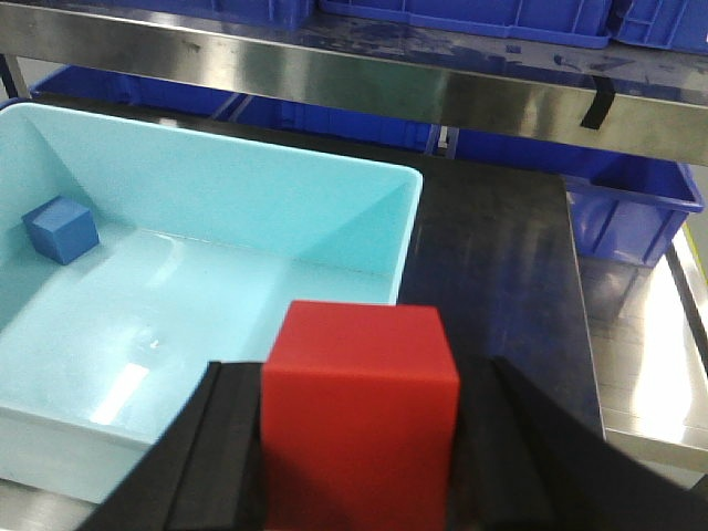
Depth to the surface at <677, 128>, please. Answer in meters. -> 0.512 meters.
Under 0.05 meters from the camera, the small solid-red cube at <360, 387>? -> No.
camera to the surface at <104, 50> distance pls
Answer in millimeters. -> 579 millimeters.
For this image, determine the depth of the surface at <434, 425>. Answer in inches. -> 3.6 inches.
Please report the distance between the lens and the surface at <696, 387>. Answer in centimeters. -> 88.0 centimeters.
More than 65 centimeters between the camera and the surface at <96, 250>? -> No.
